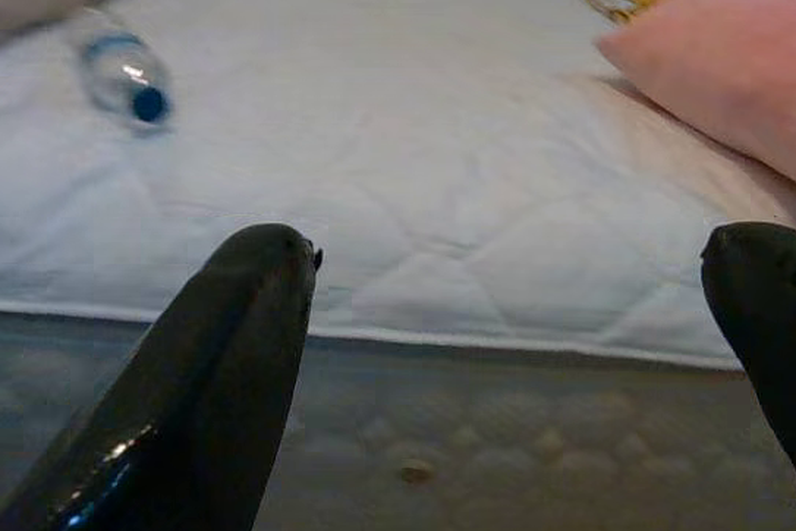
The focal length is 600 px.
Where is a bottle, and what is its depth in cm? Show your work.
Position in the image: (125, 77)
Edges: (91, 96), (145, 42)
Size in pixels = sqrt((145 - 91)^2 + (96 - 42)^2) = 76 px
Actual size: about 6.6 cm
Depth = focal length * actual size / size in pixels = 600 * 6.6 / 76 = 52.1 cm
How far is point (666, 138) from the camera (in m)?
0.613
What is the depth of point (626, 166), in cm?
55.6
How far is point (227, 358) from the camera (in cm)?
6.6
